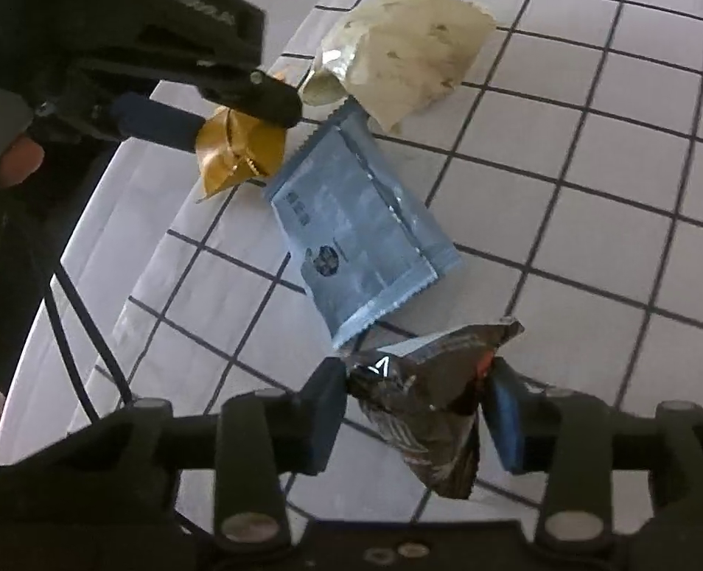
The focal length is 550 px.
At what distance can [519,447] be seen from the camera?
0.092 metres

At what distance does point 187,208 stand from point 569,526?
0.246 m

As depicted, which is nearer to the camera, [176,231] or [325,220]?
[325,220]

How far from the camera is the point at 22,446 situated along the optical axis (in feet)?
0.841

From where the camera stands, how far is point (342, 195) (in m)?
0.207

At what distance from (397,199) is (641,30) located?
0.150 meters

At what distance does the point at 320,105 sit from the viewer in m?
0.260

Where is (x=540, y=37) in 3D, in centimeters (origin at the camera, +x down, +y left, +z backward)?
(-11.7, -8.8, -23.0)

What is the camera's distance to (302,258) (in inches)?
8.43

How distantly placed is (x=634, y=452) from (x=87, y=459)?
0.293 feet

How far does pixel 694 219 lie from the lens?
17.4cm

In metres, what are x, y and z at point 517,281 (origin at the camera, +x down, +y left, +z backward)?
(-0.001, -0.060, -0.193)

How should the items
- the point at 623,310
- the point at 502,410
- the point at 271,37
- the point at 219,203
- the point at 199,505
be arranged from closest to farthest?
the point at 502,410 < the point at 623,310 < the point at 199,505 < the point at 219,203 < the point at 271,37

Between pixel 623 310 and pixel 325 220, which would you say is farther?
pixel 325 220

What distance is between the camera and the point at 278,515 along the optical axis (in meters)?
0.063

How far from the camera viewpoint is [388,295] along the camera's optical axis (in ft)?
0.611

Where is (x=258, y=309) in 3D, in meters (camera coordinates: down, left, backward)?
(0.010, 0.039, -0.229)

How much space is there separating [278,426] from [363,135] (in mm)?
138

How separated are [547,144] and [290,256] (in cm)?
11.7

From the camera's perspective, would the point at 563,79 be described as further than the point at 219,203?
No

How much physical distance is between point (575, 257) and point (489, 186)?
47 millimetres

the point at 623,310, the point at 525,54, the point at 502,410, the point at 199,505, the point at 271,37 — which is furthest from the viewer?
the point at 271,37

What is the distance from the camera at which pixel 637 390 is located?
163 mm
